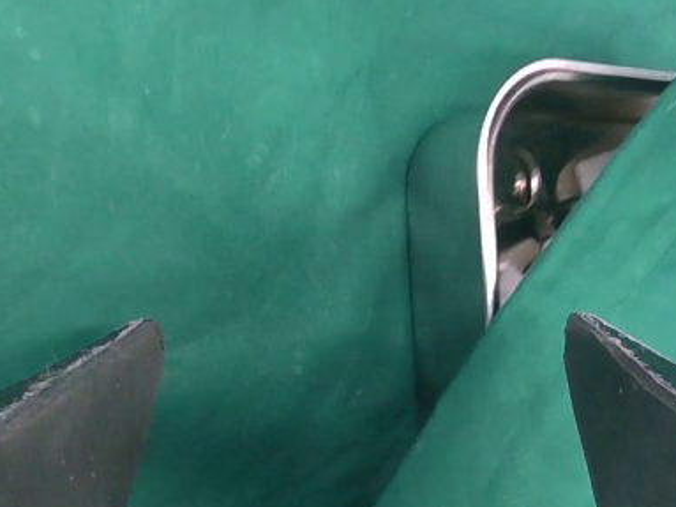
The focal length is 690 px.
Has the pack @ x=443, y=244 got more than 40 centimeters of space between it and the camera? (Y/N) N
which of the tray @ x=532, y=138 and the spot at pixel x=645, y=225 does the camera see from farther away
Reply in plain English. The tray @ x=532, y=138.
Report the depth value at the spot at pixel x=636, y=34. Reply in plain English. About 25.6 centimeters.
Quick one: the spot at pixel x=563, y=481 or the spot at pixel x=323, y=228, which is farther out from the camera? Reply in plain English. The spot at pixel x=323, y=228 is further away.
